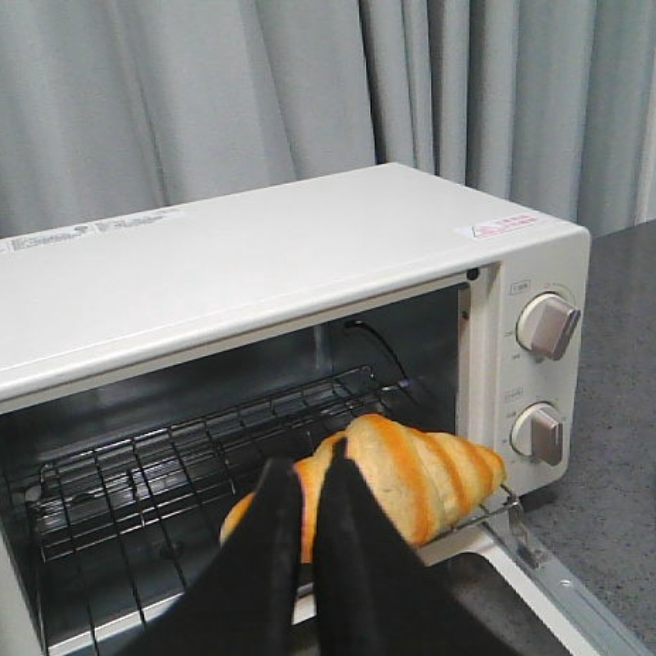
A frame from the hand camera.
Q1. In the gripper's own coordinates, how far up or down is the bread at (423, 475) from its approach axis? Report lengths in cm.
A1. 12.3 down

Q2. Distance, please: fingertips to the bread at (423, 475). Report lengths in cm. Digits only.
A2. 23.5

